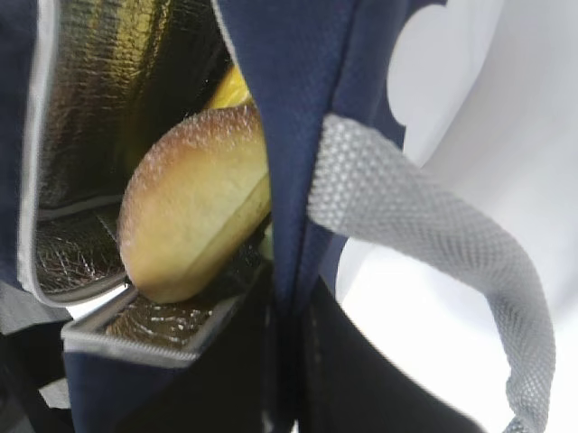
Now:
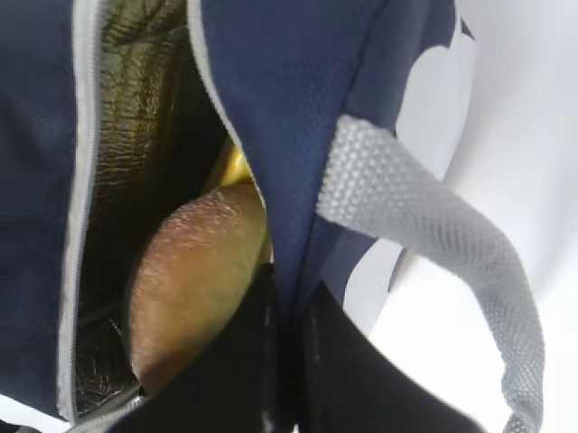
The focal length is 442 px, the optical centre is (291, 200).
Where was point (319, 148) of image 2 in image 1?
moved
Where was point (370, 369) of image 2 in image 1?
on the gripper
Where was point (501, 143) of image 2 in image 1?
out of view
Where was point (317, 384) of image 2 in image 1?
on the gripper
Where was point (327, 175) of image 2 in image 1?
moved
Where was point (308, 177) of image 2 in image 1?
moved
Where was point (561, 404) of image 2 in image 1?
out of view
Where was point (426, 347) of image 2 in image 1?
out of view
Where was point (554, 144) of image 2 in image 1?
out of view
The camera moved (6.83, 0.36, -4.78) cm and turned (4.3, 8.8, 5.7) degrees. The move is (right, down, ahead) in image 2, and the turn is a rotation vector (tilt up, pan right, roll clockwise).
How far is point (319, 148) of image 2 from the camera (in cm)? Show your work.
In image 1: it moved, so can't triangulate
Depth ≈ 9.0 cm
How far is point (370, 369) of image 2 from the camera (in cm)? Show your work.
In image 1: it moves with the camera, so can't triangulate
Depth ≈ 7.2 cm
